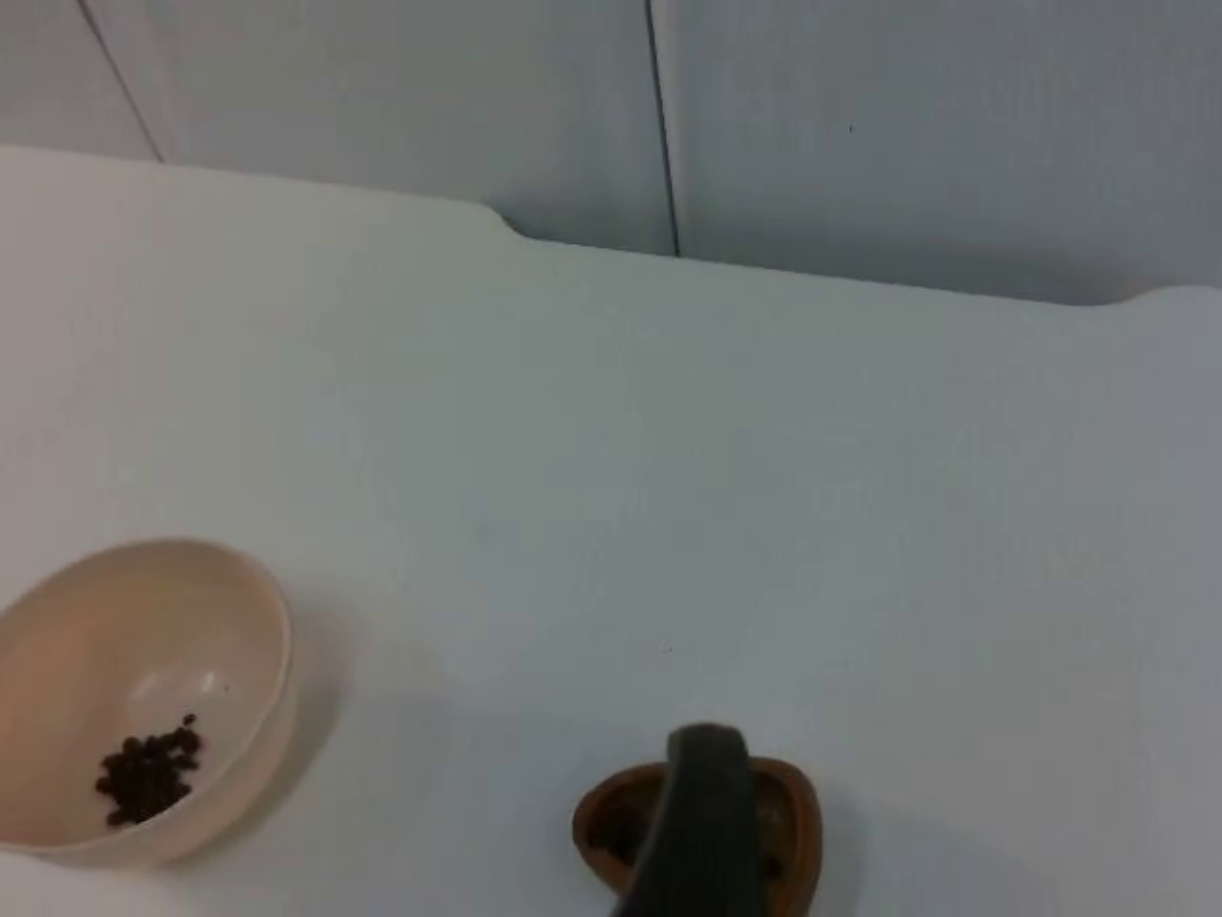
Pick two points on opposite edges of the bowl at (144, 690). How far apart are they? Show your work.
Physical size ≈ 14.2 cm
Edge pixels: (148, 541), (148, 868)
Size in pixels = 868 - 541 = 327 px
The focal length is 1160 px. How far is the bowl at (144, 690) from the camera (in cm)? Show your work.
Depth = focal length · physical size / size in pixels = 1160 · 14.2 / 327 = 50.4 cm
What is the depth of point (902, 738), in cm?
47.4
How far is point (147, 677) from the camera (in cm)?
53.7
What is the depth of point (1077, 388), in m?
0.588
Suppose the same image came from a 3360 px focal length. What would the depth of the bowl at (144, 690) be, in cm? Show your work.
Depth = focal length · physical size / size in pixels = 3360 · 14.2 / 327 = 145.9 cm
